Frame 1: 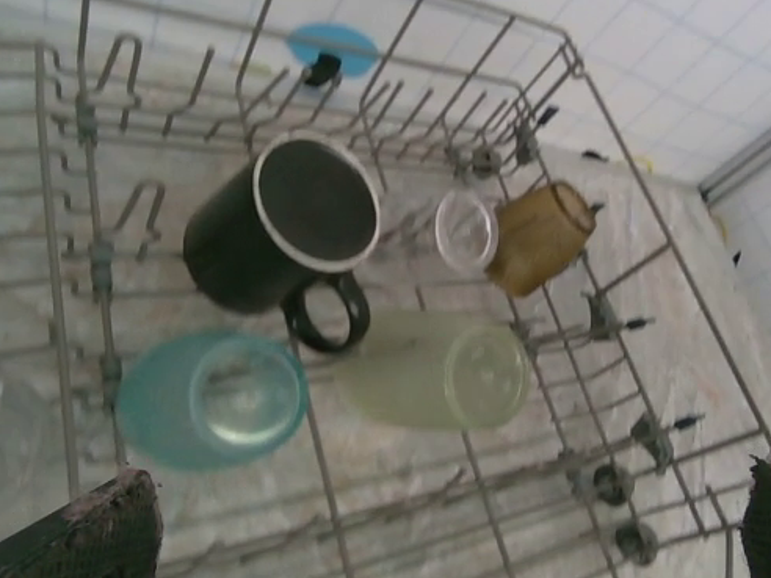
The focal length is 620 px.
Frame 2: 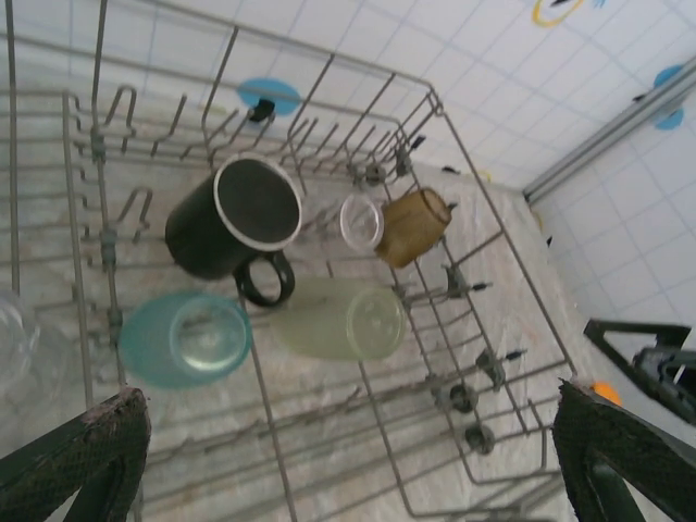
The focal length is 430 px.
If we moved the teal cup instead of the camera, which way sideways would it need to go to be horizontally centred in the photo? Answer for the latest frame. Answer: Right
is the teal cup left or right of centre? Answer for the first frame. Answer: Left
